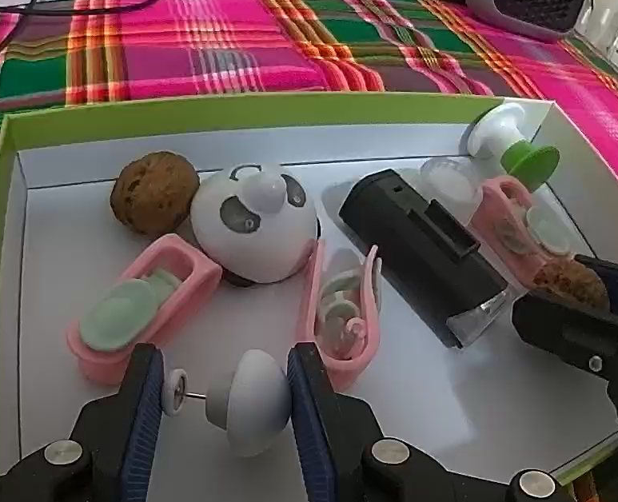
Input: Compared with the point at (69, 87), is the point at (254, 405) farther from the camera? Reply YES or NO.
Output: NO
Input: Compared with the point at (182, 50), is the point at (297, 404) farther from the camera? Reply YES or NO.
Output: NO
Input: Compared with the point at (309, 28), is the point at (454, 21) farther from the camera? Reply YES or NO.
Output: YES
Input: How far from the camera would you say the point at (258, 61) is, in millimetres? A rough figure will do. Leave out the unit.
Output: 238
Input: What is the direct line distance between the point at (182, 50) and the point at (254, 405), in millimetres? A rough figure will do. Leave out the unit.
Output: 196
